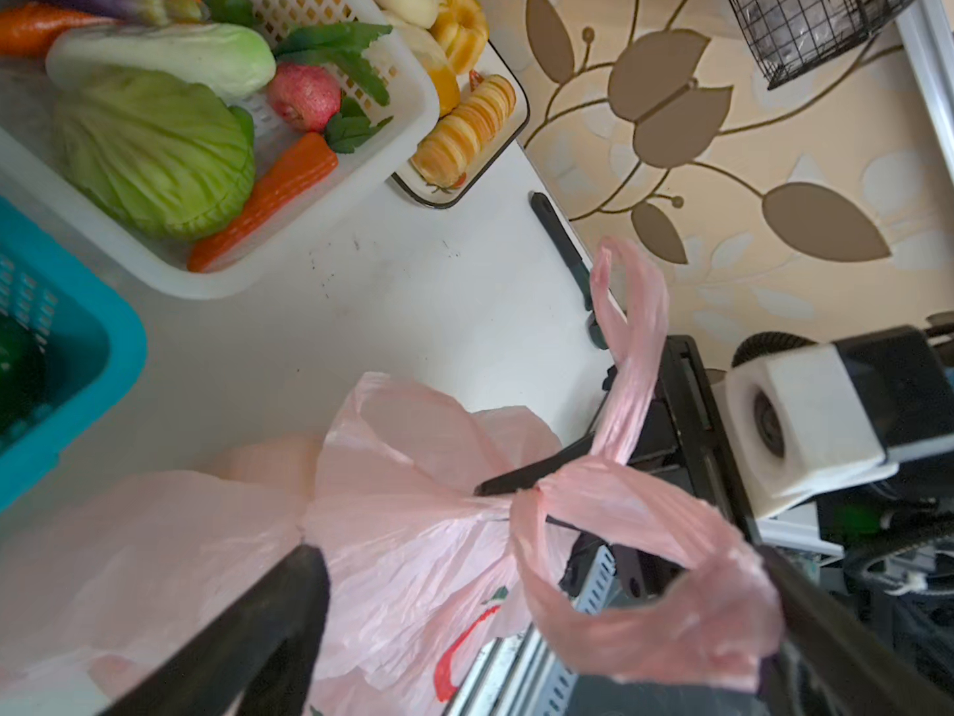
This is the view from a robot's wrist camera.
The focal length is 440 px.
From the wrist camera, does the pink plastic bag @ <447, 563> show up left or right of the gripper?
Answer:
left
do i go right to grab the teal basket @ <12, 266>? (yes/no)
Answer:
no
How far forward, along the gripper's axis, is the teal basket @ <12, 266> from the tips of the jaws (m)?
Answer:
0.137
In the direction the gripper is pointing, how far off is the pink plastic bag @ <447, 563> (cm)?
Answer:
5.7
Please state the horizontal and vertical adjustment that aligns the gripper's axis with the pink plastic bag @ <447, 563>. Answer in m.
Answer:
0.034 left and 0.074 down
